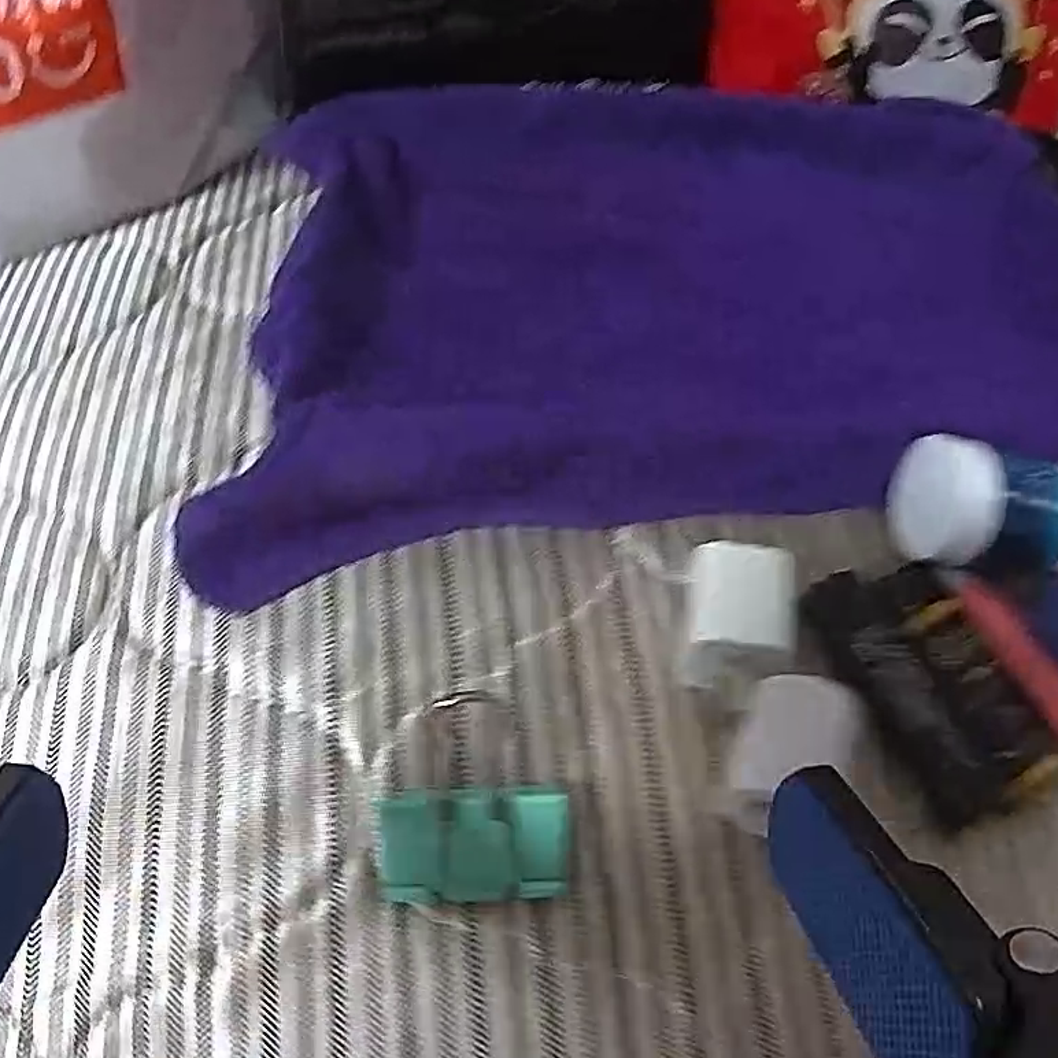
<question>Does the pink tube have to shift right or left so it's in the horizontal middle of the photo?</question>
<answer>Left</answer>
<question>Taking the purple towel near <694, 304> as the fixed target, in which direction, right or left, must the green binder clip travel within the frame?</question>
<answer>Right</answer>
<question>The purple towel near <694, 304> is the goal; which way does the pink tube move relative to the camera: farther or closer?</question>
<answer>Farther</answer>
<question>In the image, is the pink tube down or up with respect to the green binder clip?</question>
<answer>Up</answer>
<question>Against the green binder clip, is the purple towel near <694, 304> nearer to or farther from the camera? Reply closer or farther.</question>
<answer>Farther</answer>
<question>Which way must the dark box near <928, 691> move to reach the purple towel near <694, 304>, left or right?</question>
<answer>Left</answer>
